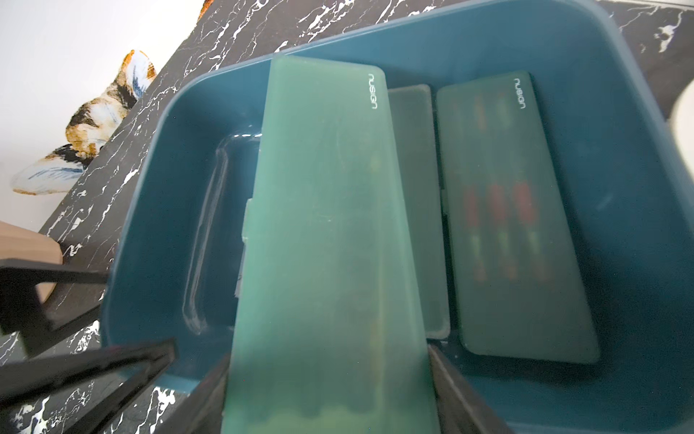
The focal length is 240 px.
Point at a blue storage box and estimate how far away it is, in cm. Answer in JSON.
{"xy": [555, 26], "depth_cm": 15.0}
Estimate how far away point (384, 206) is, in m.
0.117
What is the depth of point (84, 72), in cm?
38.7
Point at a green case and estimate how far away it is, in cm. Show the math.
Pixel: (524, 311)
Endpoints: (473, 81), (533, 358)
Apparent size = sqrt((533 - 473)^2 + (358 - 81)^2) = 283 px
Physical size ≈ 18.2 cm
Depth = focal length * physical size / apparent size = 240 * 18.2 / 283 = 15.4 cm
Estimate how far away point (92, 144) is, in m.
0.436
